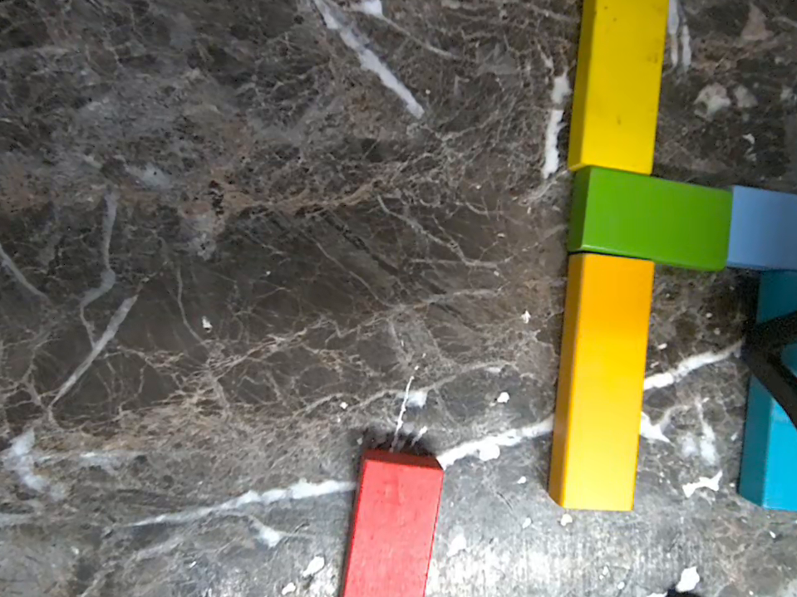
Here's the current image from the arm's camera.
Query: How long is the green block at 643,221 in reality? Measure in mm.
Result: Around 65 mm.
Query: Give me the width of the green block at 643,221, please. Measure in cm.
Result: Around 3.0 cm.
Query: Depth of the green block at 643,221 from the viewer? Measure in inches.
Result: Around 8.4 in.
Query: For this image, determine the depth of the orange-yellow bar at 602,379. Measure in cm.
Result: Around 21.2 cm.
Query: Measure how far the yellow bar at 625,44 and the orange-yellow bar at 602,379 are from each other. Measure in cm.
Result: Around 11.9 cm.
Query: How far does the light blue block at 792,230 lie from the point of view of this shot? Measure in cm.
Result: Around 22.4 cm.
